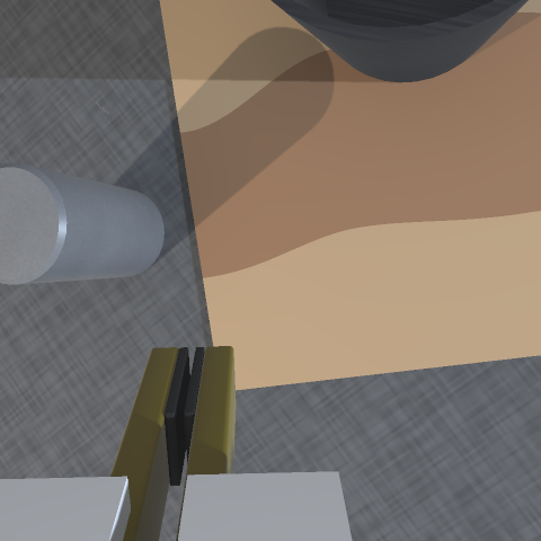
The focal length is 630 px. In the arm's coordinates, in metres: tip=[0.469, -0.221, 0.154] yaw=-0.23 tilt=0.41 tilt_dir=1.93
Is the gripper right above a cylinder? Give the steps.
Cylinder: at (56, 227)
Where the gripper would land: (318, 308)
Gap right in the picture ≈ -0.060 m
Gap up in the picture ≈ 0.028 m
Picture right, in the arm's axes = (cos(yaw), sin(yaw)) = (cos(-0.23), sin(-0.23)) = (0.974, -0.228)
Picture up, in the arm's axes = (-sin(yaw), cos(yaw)) = (0.228, 0.974)
Move = gap right × picture right + gap up × picture up = -0.060 × (0.974, -0.228) + 0.028 × (0.228, 0.974) = (-0.052, 0.041) m
Target = tip + move = (0.469, -0.221) + (-0.052, 0.041) = (0.417, -0.180) m
Length of the move = √((-0.052)² + 0.041²) = 0.066 m
Lined up (within 0.02 m)? 0.066 ≥ 0.02, so no
